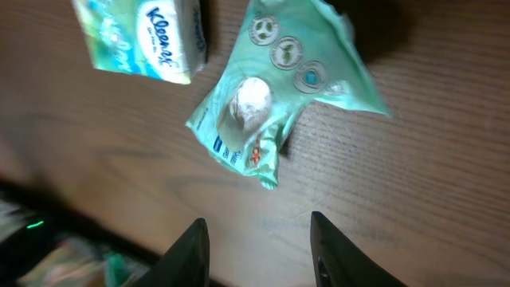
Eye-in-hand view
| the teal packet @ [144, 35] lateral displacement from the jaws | 57 millimeters left |
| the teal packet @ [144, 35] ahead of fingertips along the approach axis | 73 millimeters |
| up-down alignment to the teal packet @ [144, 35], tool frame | 66 millimeters up |
